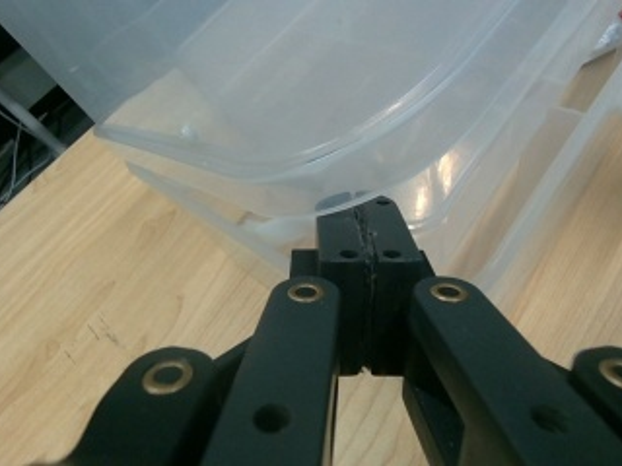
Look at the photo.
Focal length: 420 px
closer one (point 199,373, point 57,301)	point 199,373
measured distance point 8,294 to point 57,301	2.1 inches
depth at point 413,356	3.1 inches
